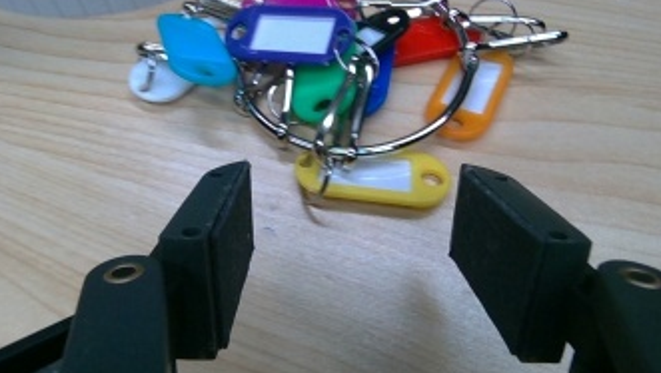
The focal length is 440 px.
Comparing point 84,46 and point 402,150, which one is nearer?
point 402,150

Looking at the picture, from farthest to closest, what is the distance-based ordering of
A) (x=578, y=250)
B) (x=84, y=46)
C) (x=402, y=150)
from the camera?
(x=84, y=46)
(x=402, y=150)
(x=578, y=250)

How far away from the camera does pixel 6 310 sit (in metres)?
0.116

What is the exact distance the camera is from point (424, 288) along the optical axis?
0.400ft

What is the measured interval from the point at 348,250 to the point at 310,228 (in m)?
0.013

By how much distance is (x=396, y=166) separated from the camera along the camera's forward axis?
136 millimetres

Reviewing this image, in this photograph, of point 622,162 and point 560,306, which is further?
point 622,162

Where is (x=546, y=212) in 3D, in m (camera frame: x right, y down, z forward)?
(0.038, 0.005, 0.078)

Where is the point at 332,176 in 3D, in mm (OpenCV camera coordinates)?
(1, -3, 134)

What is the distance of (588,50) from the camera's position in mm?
169

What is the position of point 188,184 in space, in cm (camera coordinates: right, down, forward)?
(-4.5, -0.1, 13.6)

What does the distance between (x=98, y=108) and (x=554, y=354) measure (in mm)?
152

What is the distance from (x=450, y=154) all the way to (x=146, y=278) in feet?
0.351

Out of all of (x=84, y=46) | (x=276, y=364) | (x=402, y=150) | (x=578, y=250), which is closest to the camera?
(x=578, y=250)

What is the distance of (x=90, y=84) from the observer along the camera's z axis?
0.156 meters

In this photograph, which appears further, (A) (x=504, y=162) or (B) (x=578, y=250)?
(A) (x=504, y=162)

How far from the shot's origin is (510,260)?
78mm

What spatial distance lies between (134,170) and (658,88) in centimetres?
18.7

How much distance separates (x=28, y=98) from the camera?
0.152 m

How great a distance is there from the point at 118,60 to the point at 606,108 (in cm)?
18.0

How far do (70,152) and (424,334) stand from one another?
0.408 feet

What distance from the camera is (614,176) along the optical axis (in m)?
0.141

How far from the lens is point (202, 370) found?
0.110 metres
